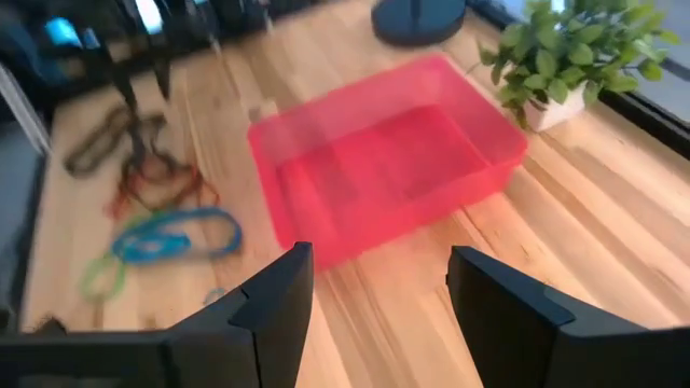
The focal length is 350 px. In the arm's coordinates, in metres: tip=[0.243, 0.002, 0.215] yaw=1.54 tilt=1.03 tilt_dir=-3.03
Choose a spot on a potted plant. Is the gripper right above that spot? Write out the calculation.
Potted plant: at (571, 54)
Going straight down, the gripper lands at: (427, 382)
Gap right in the image ≈ 0.162 m
Gap up in the image ≈ 0.233 m
Image right, in the arm's axes = (cos(yaw), sin(yaw)) = (cos(1.54), sin(1.54)) = (0.031, 1.000)
Image up, in the arm's axes = (-sin(yaw), cos(yaw)) = (-1.000, 0.031)
Move = gap right × image right + gap up × image up = 0.162 × (0.031, 1.000) + 0.233 × (-1.000, 0.031) = (-0.228, 0.169) m
New position = tip + move = (0.243, 0.002) + (-0.228, 0.169) = (0.015, 0.171) m
Length of the move = √((-0.228)² + 0.169²) = 0.284 m
Lined up (within 0.02 m)? 0.284 ≥ 0.02, so no
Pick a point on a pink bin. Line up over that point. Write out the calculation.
Pink bin: at (396, 150)
Going straight down, the gripper lands at: (427, 382)
Gap right in the image ≈ -0.006 m
Gap up in the image ≈ 0.259 m
Image right, in the arm's axes = (cos(yaw), sin(yaw)) = (cos(1.54), sin(1.54)) = (0.031, 1.000)
Image up, in the arm's axes = (-sin(yaw), cos(yaw)) = (-1.000, 0.031)
Move = gap right × image right + gap up × image up = -0.006 × (0.031, 1.000) + 0.259 × (-1.000, 0.031) = (-0.259, 0.002) m
New position = tip + move = (0.243, 0.002) + (-0.259, 0.002) = (-0.016, 0.004) m
Length of the move = √((-0.259)² + 0.002²) = 0.259 m
Lined up already (within 0.02 m)? 0.259 ≥ 0.02, so no
